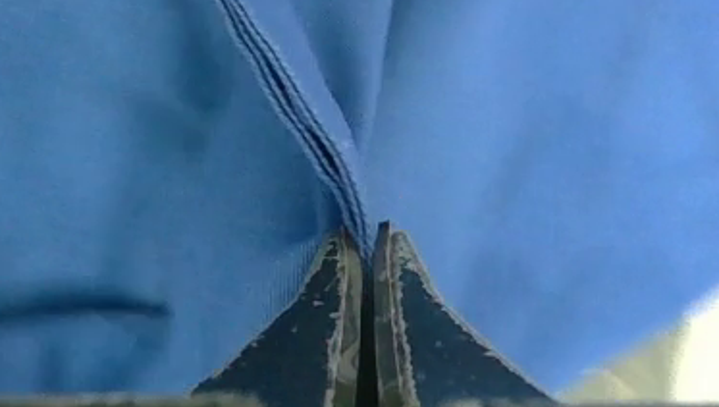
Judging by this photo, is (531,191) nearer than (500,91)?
No

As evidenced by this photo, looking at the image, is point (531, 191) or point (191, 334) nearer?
point (191, 334)

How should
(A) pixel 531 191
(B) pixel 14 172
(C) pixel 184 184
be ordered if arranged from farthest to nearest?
(A) pixel 531 191 > (C) pixel 184 184 > (B) pixel 14 172

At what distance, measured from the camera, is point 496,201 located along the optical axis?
0.950 feet

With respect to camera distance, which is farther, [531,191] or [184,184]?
[531,191]

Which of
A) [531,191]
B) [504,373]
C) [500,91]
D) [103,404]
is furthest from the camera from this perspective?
[531,191]

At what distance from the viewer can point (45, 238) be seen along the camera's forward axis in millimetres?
216

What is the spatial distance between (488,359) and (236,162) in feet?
0.53

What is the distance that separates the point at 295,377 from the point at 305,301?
0.02 metres

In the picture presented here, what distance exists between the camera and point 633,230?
0.33 meters

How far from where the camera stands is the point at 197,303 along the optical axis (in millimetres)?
240

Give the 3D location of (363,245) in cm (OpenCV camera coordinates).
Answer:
(0.1, 0.7, 13.3)

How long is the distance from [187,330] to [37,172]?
61mm

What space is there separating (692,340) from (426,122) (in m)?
0.19

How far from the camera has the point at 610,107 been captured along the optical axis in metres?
0.31

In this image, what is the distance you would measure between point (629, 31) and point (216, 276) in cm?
17.9

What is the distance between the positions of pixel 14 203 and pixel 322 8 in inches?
3.72

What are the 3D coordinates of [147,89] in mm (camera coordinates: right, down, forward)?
(-57, -31, 223)

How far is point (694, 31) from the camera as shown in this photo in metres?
0.33

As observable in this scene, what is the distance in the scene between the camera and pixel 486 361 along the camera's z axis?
0.09 m

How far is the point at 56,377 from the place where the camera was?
225mm

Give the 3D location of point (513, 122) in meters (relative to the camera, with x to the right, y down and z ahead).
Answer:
(0.054, -0.028, 0.287)

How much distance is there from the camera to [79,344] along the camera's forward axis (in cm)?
22.7
